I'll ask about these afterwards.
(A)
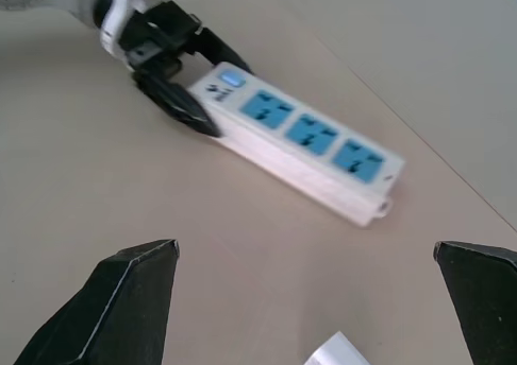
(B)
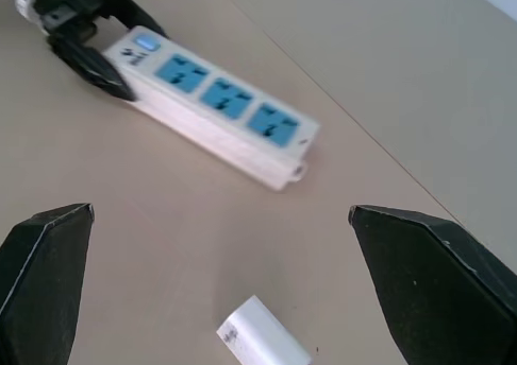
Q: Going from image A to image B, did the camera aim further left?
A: no
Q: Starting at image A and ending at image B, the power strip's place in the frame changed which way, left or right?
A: left
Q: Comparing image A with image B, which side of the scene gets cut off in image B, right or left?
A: left
